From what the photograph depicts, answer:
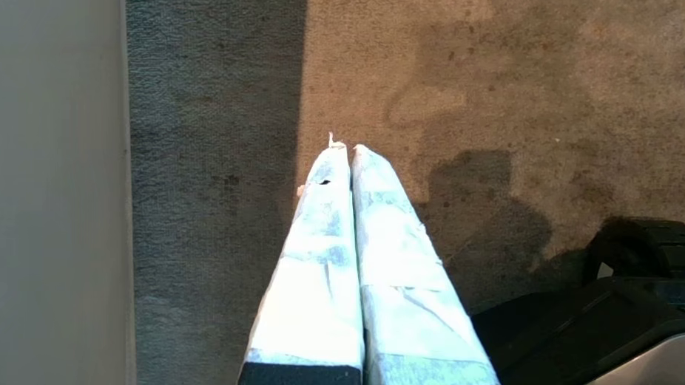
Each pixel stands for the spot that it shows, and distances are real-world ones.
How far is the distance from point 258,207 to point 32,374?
33.5 centimetres

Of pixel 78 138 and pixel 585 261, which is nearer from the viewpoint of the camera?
pixel 78 138

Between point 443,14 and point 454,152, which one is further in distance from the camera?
point 454,152

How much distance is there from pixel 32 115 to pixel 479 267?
1.602ft

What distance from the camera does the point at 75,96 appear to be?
0.241 metres

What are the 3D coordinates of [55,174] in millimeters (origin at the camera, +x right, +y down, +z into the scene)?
(-143, -9, 226)

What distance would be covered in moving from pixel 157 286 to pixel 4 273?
1.268 feet

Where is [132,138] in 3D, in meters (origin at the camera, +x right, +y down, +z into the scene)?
(-0.231, -0.059, 0.508)

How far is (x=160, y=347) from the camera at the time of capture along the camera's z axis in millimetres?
578

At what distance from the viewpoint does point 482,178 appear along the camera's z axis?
541 millimetres

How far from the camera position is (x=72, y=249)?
0.251 metres

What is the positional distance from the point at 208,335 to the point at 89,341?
30.7 centimetres

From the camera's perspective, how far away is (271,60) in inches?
19.50

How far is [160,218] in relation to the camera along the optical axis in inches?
21.04

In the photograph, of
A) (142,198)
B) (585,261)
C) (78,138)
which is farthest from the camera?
(585,261)

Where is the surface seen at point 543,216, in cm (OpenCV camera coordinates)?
(22.4, 2.8, 55.6)

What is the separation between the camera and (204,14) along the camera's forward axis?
0.479 metres

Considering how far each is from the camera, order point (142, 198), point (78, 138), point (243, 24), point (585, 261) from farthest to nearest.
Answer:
point (585, 261) > point (142, 198) > point (243, 24) > point (78, 138)

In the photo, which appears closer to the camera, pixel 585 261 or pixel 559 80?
pixel 559 80

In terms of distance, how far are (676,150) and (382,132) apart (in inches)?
12.44

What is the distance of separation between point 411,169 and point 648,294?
24.8 cm

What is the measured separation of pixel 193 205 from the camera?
53.2cm

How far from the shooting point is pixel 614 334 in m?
0.335
